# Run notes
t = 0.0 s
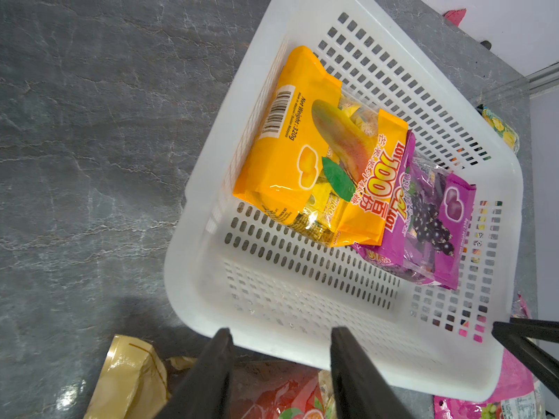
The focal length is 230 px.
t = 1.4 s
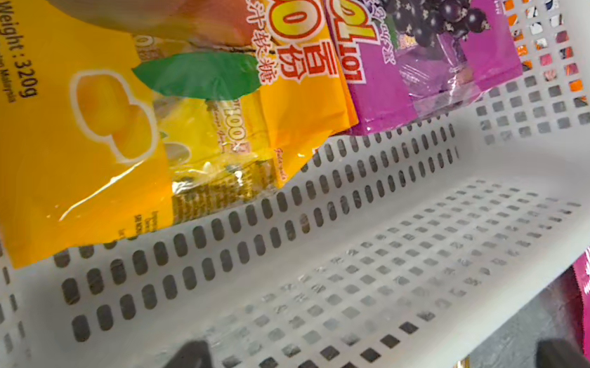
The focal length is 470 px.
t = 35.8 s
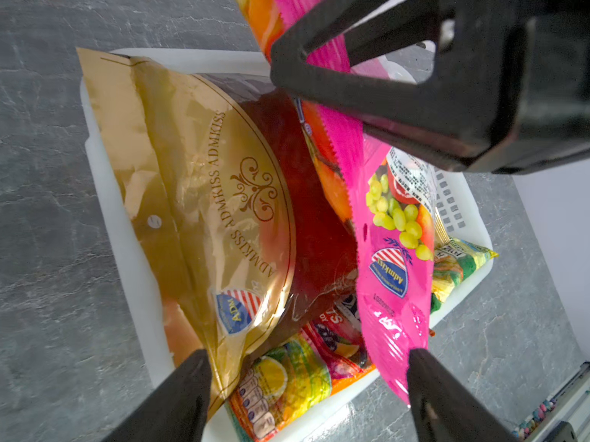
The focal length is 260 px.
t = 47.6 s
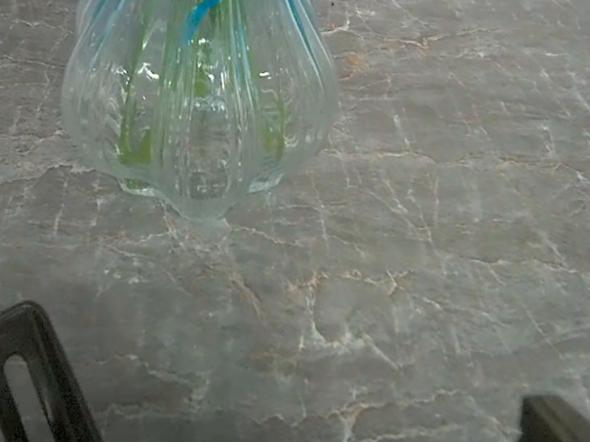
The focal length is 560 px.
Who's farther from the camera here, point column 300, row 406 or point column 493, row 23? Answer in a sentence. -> Of the two, point column 300, row 406 and point column 493, row 23, the farther is point column 493, row 23.
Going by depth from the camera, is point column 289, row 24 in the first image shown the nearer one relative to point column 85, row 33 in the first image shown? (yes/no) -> Yes.
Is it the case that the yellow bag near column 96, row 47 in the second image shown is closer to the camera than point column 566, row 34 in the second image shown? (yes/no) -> Yes.
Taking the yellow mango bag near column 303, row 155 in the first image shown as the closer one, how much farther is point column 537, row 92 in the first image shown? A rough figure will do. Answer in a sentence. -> How much farther point column 537, row 92 in the first image shown is than the yellow mango bag near column 303, row 155 in the first image shown from the camera: 37 cm.
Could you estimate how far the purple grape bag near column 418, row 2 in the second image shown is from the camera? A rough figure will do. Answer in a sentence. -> The depth at the purple grape bag near column 418, row 2 in the second image shown is 25 cm.
